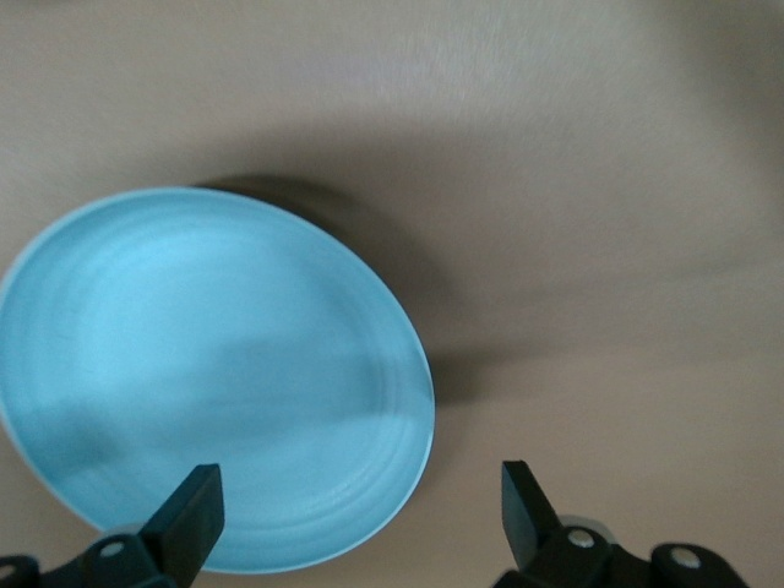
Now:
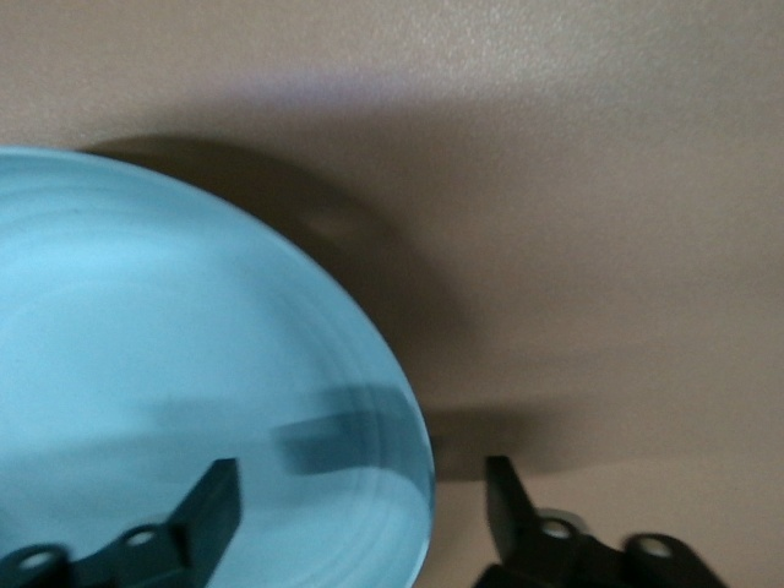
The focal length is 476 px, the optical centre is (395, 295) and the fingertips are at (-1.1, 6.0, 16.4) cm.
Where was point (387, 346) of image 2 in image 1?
[400, 306]
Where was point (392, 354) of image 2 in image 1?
[404, 312]
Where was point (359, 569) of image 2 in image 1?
[380, 474]
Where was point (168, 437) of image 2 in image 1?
[236, 372]
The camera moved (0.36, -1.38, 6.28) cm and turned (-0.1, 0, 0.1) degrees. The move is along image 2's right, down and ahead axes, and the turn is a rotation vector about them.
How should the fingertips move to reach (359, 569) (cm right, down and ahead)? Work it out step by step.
In image 1: (380, 474)
Lens distortion: small
With the camera's turn undone = (380, 474) rotated by (0.1, 0, -0.1) degrees = (380, 473)
Disparity in y = 473 - 569 = -96 px
Pixels from centre = 473 - 295 = 178 px
Depth = (focal length × move down - pixels from centre × move ahead) / disparity = (476 × (-1.38) - 178 × 6.28) / (-96) = (-656.88 - 1117.84) / (-96) = -1774.72 / (-96) = 18.5 cm
Right of the camera = (x - centre x) × depth / focal length = (359 - 395) × 18.5 / 476 = -1.4 cm
Down from the camera = (y - centre y) × depth / focal length = (569 - 295) × 18.5 / 476 = 10.6 cm
Offset = (right, down, depth) - fingertips = (-1.4, 10.6, 18.5) - (-1.1, 6.0, 16.4) = (-0.3, 4.6, 2.1) cm
If I closed now, would that point be between the fingertips? no
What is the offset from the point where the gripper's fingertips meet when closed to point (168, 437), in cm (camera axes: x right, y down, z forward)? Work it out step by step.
In image 1: (236, 372)
Lens distortion: small
With the camera's turn undone = (236, 372) rotated by (0.1, 0, -0.1) degrees = (236, 371)
Disparity in x = 236 - 168 = 68 px
Pixels from centre = 236 - 395 = -159 px
Depth = (focal length × move right - pixels from centre × move ahead) / disparity = (476 × 0.36 - (-159) × 6.28) / 68 = (171.36 - (-998.52)) / 68 = 1169.88 / 68 = 17.2 cm
Right of the camera = (x - centre x) × depth / focal length = (168 - 395) × 17.2 / 476 = -8.2 cm
Down from the camera = (y - centre y) × depth / focal length = (437 - 295) × 17.2 / 476 = 5.1 cm
Offset = (right, down, depth) - fingertips = (-8.2, 5.1, 17.2) - (-1.1, 6.0, 16.4) = (-7.1, -0.9, 0.8) cm
If I closed now, would that point be between the fingertips? no
